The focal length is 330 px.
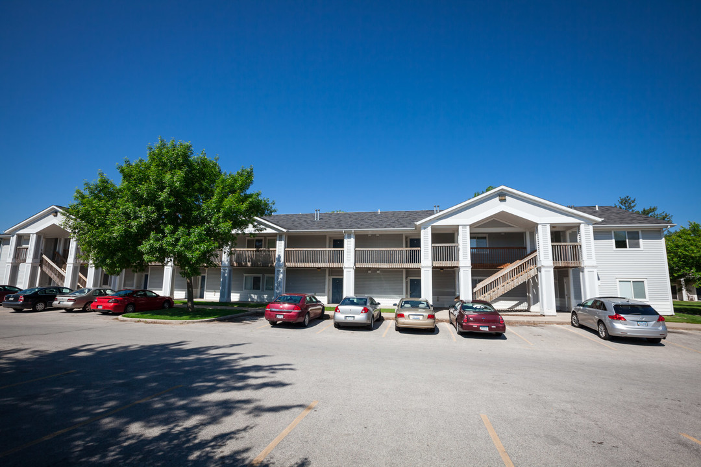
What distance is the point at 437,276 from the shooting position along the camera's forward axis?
24500 mm

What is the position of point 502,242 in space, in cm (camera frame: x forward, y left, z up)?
(2459, -1143, -71)

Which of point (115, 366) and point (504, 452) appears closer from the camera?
point (504, 452)

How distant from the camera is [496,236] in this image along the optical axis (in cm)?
2473

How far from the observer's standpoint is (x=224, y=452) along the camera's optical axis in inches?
157

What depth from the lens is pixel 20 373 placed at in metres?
6.94

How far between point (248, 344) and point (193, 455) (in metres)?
7.19

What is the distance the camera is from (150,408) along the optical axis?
5281mm

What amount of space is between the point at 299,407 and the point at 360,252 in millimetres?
18652

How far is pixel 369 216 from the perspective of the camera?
91.1ft

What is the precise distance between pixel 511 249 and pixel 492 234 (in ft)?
6.66

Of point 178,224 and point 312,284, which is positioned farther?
point 312,284

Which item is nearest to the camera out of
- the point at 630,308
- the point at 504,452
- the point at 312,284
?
the point at 504,452

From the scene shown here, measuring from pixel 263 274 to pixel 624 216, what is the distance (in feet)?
88.7

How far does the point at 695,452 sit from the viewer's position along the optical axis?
14.3ft

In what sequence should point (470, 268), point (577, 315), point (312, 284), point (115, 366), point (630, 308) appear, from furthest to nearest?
point (312, 284) → point (470, 268) → point (577, 315) → point (630, 308) → point (115, 366)

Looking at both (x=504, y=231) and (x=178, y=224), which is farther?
(x=504, y=231)

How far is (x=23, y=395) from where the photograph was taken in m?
5.72

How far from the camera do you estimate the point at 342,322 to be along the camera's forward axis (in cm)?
1436

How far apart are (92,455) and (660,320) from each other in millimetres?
16706

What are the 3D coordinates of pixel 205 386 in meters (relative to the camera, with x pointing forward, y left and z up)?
(6.41, 2.84, -3.01)

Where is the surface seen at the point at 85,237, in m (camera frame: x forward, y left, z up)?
(18.39, 14.89, -0.24)

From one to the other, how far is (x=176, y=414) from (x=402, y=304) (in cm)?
1094
